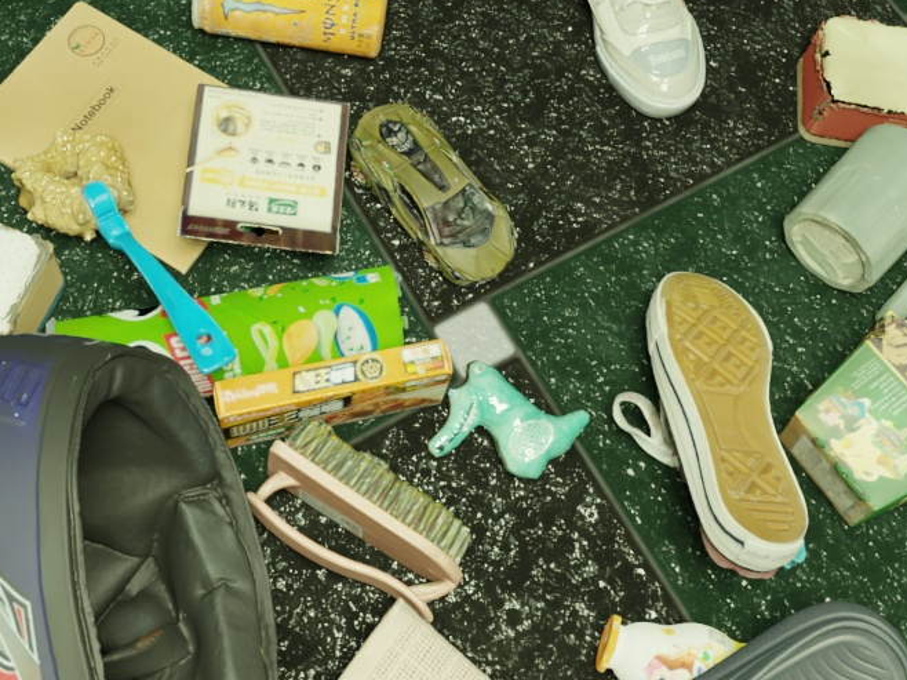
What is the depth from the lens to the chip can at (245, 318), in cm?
85.5
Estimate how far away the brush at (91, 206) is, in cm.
85.0
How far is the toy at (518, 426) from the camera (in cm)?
86.8
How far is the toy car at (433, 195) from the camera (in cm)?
93.9
